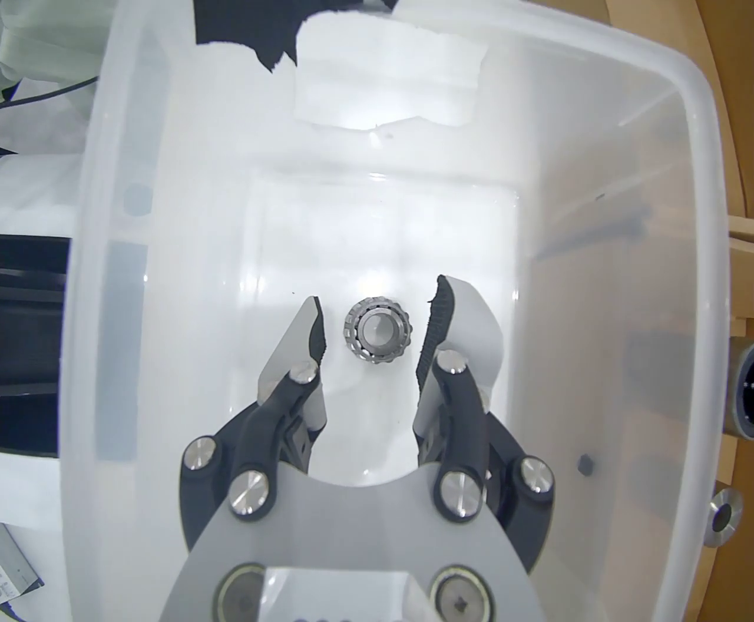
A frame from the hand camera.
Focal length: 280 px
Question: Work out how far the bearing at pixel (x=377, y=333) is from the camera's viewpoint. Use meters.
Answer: 0.156 m.

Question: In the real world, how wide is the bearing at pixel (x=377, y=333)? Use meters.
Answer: 0.037 m.

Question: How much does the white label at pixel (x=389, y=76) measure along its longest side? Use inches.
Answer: 2.7 in.

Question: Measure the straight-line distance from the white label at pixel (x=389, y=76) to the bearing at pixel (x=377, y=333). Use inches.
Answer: 4.5 in.

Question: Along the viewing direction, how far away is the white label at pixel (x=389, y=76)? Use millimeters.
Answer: 103 mm.

